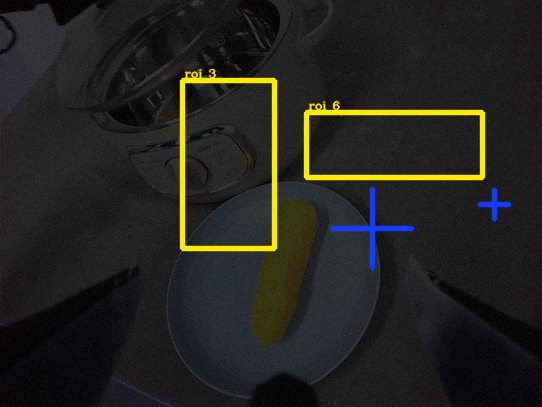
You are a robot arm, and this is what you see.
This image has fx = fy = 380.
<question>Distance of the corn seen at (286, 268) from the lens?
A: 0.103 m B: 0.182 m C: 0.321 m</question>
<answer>C</answer>
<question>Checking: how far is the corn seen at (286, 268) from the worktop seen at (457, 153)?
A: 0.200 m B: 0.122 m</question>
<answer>A</answer>
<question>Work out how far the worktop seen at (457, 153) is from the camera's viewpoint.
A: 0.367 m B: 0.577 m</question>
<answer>A</answer>
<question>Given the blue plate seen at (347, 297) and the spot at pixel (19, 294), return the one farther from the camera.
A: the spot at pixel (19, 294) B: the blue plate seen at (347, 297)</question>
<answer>A</answer>
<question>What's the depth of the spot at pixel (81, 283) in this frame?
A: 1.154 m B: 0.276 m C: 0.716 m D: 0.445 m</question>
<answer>D</answer>
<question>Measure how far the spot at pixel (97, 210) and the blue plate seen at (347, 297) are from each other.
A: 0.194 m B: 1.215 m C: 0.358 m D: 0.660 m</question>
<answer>C</answer>
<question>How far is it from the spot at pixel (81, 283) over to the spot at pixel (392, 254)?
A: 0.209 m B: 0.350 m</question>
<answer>B</answer>
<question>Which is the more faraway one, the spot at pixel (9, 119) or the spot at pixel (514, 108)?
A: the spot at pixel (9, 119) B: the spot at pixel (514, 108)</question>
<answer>A</answer>
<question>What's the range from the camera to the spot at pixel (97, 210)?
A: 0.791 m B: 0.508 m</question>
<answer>B</answer>
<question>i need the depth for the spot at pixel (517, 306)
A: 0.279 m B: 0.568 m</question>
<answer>A</answer>
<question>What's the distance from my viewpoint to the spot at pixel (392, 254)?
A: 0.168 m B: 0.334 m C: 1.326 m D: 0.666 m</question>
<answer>B</answer>
